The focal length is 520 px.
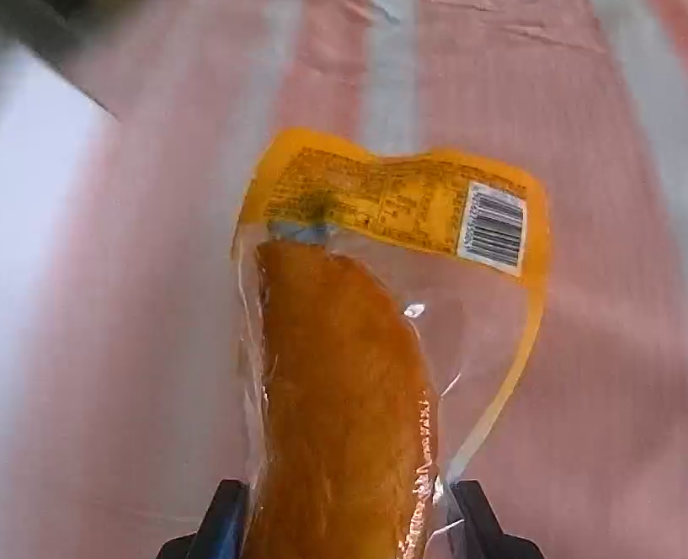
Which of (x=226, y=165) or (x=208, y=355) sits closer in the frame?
(x=208, y=355)

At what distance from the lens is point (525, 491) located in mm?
120

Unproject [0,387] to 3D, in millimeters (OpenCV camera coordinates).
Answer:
(-212, 58, 265)

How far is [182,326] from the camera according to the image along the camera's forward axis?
21.8 cm

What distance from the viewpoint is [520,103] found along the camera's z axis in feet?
0.580

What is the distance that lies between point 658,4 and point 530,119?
0.086 meters

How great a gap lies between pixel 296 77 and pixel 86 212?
0.579ft

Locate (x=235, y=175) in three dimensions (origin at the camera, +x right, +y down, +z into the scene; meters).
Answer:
(-0.052, -0.051, 0.246)

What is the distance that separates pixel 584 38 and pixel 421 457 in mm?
176

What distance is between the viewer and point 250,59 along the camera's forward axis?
11.62 inches

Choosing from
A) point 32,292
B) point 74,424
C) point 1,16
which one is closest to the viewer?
point 74,424

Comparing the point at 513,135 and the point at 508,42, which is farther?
the point at 508,42

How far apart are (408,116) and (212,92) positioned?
0.505 ft

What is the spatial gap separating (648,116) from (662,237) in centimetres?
4.7

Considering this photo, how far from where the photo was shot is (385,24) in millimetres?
241

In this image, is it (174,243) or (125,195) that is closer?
(174,243)

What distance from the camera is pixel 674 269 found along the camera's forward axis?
12.4 centimetres

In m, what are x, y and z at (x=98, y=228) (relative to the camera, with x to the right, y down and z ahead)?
(-0.156, -0.037, 0.307)

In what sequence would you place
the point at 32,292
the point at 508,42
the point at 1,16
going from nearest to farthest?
1. the point at 508,42
2. the point at 32,292
3. the point at 1,16

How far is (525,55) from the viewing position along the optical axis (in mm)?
186

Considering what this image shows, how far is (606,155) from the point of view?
0.150 metres

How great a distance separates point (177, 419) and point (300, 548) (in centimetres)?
12.9

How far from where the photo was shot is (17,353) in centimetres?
28.3
